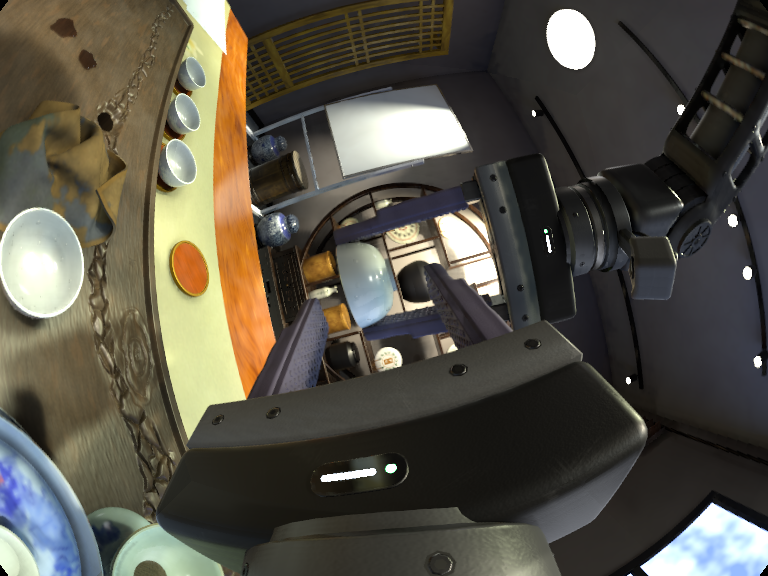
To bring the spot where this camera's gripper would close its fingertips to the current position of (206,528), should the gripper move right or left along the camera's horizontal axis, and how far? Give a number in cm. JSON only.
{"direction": "left", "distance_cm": 3.0}

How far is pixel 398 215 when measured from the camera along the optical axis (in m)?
0.188

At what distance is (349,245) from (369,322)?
5.7 cm

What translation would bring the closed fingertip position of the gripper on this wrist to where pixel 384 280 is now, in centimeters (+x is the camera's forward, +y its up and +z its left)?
(0.7, 1.2, -0.7)

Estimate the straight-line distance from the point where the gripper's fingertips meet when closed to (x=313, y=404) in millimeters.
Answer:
120

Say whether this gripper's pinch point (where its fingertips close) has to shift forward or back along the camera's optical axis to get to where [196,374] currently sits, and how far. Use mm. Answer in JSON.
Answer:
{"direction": "forward", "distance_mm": 88}

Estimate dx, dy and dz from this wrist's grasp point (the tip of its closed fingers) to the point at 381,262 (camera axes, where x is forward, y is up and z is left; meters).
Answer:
(0.011, 0.024, -0.005)

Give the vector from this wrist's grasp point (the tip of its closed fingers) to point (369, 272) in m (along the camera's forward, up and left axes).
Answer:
(0.001, 0.017, 0.003)

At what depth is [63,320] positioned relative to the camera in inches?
4.00

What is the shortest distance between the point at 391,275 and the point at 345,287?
0.120ft

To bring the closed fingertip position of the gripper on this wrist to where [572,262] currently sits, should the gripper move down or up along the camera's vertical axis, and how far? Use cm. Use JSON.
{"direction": "up", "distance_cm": 2.3}

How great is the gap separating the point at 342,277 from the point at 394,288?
0.140 feet

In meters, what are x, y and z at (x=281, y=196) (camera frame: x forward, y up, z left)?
(2.149, 0.748, 0.838)

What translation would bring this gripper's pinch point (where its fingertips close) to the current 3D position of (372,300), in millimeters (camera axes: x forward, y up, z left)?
(3, -2, 1)

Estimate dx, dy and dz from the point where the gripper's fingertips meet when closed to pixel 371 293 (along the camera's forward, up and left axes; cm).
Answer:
(0.1, 0.3, 0.2)

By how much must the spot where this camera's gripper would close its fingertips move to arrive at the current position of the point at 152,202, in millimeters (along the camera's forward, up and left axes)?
(25, 92, 225)

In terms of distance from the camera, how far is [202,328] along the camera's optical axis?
31.2cm

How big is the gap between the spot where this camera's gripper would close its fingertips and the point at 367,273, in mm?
17

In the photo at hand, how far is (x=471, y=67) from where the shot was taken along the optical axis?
248.1 cm

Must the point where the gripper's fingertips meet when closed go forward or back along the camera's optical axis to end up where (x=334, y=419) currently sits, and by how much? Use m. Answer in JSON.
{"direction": "back", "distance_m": 0.124}
